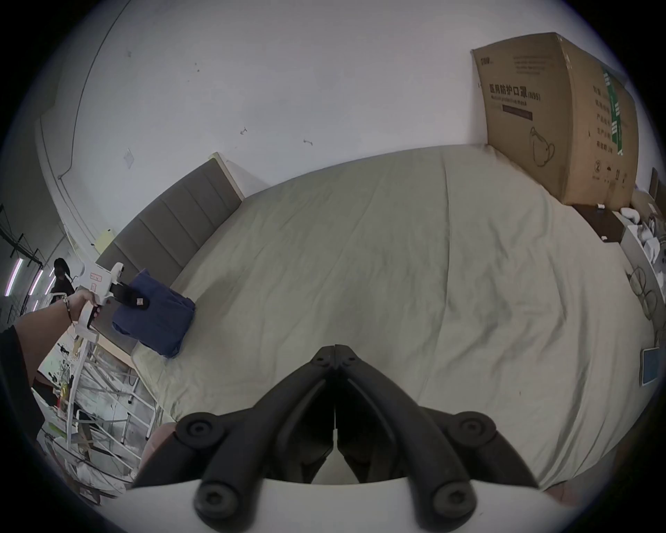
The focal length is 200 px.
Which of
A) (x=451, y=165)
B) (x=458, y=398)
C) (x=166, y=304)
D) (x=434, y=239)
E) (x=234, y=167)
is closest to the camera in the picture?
(x=458, y=398)

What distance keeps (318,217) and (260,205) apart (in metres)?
0.467

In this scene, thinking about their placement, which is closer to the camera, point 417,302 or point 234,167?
point 417,302

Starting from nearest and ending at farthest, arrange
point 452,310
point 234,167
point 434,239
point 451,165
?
1. point 452,310
2. point 434,239
3. point 451,165
4. point 234,167

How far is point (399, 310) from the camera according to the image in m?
0.285

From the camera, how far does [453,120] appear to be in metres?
0.643

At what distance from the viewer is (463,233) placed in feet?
1.108

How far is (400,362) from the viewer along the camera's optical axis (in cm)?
23.2

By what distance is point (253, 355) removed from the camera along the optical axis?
0.316 m

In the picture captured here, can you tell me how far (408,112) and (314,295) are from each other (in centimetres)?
91.5

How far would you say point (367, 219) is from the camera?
0.480m

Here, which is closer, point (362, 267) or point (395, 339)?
point (395, 339)

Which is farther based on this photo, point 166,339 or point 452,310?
point 166,339

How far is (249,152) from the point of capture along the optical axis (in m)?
0.973

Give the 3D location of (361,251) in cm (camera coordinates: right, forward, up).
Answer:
(6.0, 40.5, 3.3)

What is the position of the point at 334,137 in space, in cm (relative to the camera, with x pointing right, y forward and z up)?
(0.8, 85.7, 64.9)

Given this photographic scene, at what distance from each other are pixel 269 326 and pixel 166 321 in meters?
0.312

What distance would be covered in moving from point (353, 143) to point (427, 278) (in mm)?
847

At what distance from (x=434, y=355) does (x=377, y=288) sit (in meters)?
0.146

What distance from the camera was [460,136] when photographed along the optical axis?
691 mm

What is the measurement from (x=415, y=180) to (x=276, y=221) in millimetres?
489

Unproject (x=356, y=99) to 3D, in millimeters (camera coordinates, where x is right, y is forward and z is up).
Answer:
(108, 691, 772)

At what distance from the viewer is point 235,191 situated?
1125 mm
